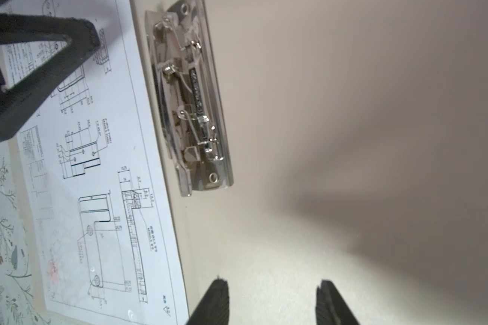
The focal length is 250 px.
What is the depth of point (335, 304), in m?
0.078
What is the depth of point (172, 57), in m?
0.148
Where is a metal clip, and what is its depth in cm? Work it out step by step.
Position in the image: (178, 39)
Endpoints: (172, 5), (203, 190)
Size in pixels = sqrt((203 - 172)**2 + (190 - 5)**2) = 188 px
Actual size ~ 10.3 cm
Depth = focal length * actual size / size in pixels = 250 * 10.3 / 188 = 13.7 cm
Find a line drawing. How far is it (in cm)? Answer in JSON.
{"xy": [136, 197], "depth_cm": 17.7}
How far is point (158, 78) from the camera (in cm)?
15.4
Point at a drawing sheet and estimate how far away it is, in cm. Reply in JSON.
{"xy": [111, 272], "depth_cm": 20.2}
